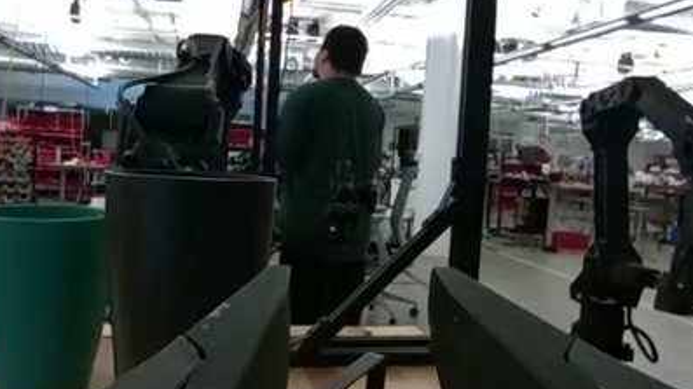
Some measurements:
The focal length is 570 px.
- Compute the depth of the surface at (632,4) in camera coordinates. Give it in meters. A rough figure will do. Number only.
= 4.93
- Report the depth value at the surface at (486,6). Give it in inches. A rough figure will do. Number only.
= 30
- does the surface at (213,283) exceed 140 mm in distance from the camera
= yes
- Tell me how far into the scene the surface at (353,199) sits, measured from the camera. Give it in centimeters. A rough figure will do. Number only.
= 189
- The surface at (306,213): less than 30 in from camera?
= no
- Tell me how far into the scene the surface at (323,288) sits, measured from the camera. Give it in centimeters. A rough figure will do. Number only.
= 203
